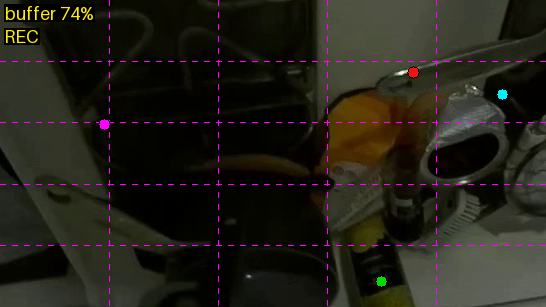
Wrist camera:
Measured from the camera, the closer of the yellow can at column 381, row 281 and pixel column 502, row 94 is pixel column 502, row 94.
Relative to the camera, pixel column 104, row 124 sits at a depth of 56 cm.
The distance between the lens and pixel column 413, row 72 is 42 cm.
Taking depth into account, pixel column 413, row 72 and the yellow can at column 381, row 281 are 32 cm apart.
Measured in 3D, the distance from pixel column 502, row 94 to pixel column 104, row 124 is 38 cm.
